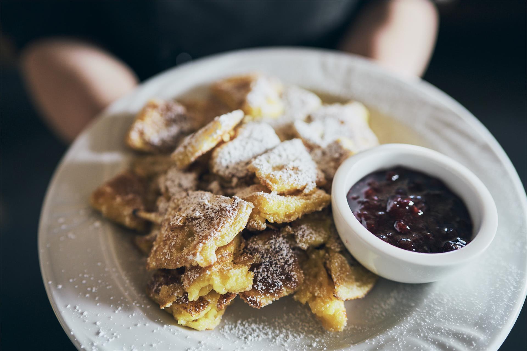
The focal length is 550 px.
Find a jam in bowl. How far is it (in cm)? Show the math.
Location: (412, 213)
Edges: (331, 188), (493, 237)
Size in pixels = √((493 − 331)² + (237 − 188)²) = 169 px
True size ≈ 8.2 cm
Depth = focal length × true size / size in pixels = 550 × 8.2 / 169 = 26.7 cm
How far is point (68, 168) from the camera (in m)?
0.340
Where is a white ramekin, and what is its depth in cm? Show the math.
Location: (393, 254)
Edges: (331, 197), (494, 230)
Size in pixels = √((494 − 331)² + (230 − 197)²) = 166 px
True size ≈ 8.1 cm
Depth = focal length × true size / size in pixels = 550 × 8.1 / 166 = 26.8 cm
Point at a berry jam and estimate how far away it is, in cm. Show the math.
Location: (410, 211)
Edges: (350, 189), (471, 233)
Size in pixels = √((471 − 350)² + (233 − 189)²) = 129 px
True size ≈ 6.3 cm
Depth = focal length × true size / size in pixels = 550 × 6.3 / 129 = 26.9 cm
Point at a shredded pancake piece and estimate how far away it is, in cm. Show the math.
Location: (197, 229)
Edges: (146, 262), (243, 200)
Size in pixels = √((243 − 146)² + (262 − 200)²) = 115 px
True size ≈ 5.6 cm
Depth = focal length × true size / size in pixels = 550 × 5.6 / 115 = 26.8 cm
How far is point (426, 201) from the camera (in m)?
0.276
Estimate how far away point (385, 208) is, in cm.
27.1
